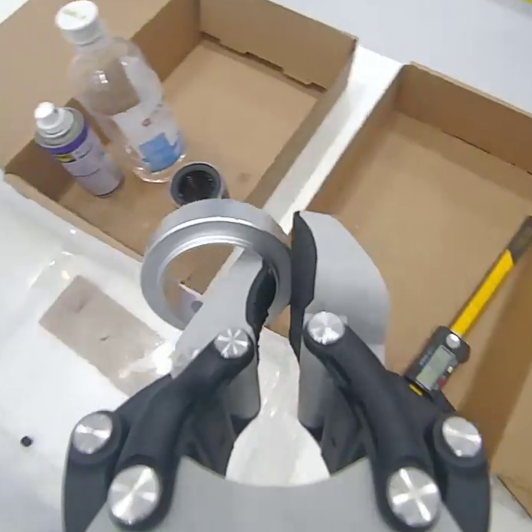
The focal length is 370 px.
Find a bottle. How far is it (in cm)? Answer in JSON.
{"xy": [114, 79], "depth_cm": 27.4}
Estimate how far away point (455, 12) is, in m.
1.679
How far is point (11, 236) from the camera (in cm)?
30.9
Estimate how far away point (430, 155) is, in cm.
41.1
